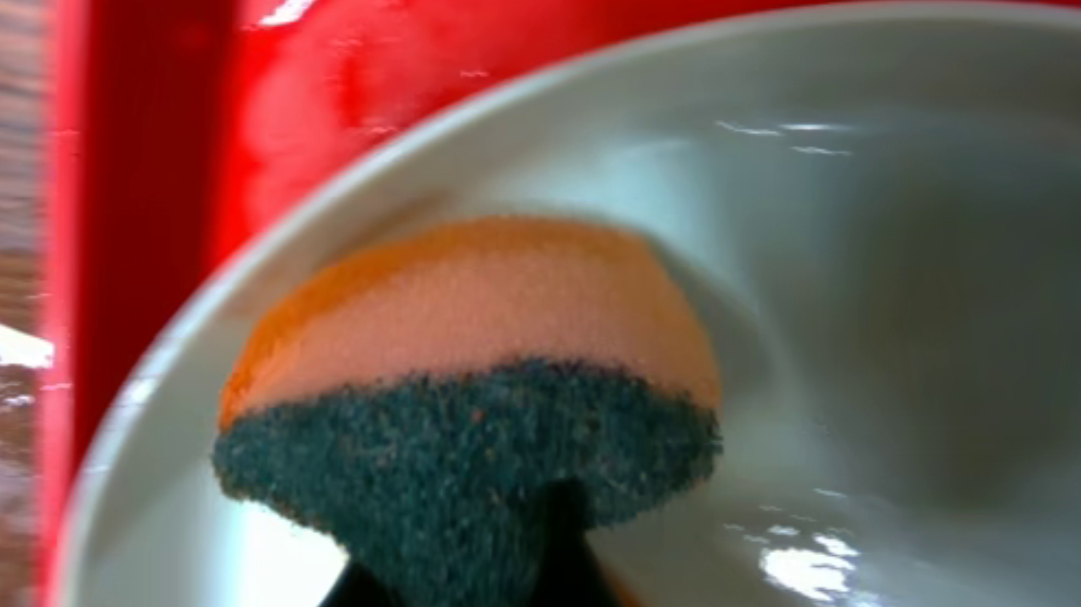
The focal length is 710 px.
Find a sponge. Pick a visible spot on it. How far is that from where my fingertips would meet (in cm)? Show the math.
Where the fingertips would meet: pixel (472, 495), depth: about 9.5 cm
Sponge: pixel (470, 340), depth: about 7.6 cm
Ahead = object depth - fingertip depth = 7.6 - 9.5 = -1.9 cm
Right of the fingertips: about 0.0 cm
Down from the fingertips: about -2.3 cm
Distance = sqrt(ahead^2 + right^2 + down^2) = sqrt((-1.9)^2 + 0.0^2 + (-2.3)^2) = 3.0 cm
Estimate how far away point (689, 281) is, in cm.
9.2
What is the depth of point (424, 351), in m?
0.075
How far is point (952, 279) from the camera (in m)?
0.092
